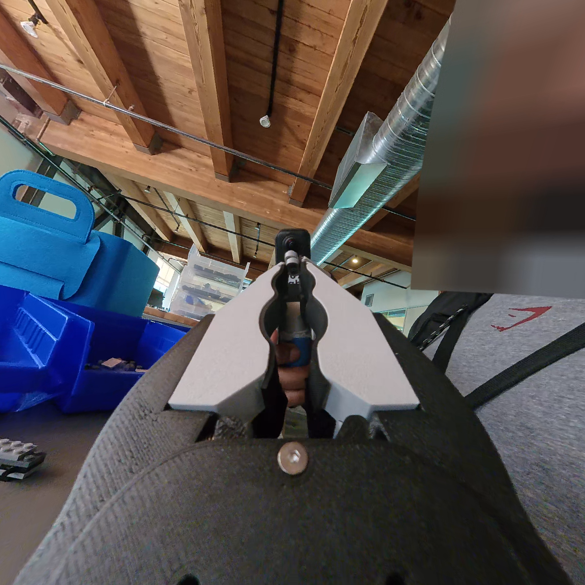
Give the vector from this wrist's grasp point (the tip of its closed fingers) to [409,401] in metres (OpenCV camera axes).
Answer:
(0.031, 0.045, -0.088)

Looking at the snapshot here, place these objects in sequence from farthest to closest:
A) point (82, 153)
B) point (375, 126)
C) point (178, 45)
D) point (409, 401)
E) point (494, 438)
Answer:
point (82, 153)
point (178, 45)
point (375, 126)
point (494, 438)
point (409, 401)

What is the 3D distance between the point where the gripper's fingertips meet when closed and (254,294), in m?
0.052

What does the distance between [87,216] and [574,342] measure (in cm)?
71.0

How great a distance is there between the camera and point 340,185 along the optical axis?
2.213 meters

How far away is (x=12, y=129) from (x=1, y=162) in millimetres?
549

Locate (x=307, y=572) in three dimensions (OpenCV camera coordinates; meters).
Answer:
(0.002, 0.043, 0.038)

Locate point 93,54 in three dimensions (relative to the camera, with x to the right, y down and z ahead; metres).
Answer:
(-1.975, -2.372, 2.442)

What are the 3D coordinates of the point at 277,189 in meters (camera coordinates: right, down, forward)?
(-0.247, -1.713, 4.102)

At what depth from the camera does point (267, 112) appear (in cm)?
288.0

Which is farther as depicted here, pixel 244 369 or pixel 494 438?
pixel 494 438

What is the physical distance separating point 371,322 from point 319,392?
34 millimetres

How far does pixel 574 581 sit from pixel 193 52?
320.2cm

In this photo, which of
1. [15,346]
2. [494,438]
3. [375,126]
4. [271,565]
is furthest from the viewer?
[375,126]

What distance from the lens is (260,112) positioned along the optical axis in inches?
114.78

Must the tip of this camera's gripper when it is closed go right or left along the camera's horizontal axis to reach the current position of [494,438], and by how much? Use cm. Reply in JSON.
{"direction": "right", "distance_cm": 12.0}

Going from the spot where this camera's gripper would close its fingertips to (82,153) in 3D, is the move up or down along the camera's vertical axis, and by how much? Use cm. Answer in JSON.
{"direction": "up", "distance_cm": 206.8}

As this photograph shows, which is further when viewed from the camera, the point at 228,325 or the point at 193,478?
the point at 228,325

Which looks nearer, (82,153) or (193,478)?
(193,478)

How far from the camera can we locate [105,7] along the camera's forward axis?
7.529 ft

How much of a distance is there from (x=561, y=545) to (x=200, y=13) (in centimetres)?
296.8

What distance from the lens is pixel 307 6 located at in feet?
6.240

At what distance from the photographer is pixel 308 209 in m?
4.152

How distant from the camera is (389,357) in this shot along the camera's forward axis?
77 mm

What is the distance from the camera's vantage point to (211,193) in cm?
391.2

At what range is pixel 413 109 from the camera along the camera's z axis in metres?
1.516

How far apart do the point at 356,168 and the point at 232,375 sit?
2179 millimetres
